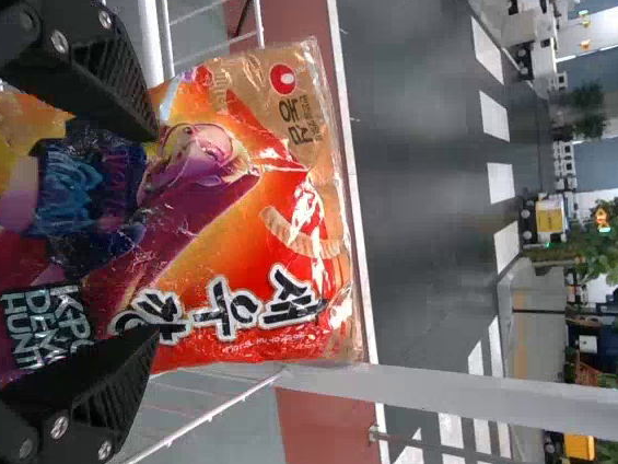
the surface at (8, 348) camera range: 170 mm
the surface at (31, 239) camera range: 167 mm
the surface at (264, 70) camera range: 212 mm
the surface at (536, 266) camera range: 6733 mm
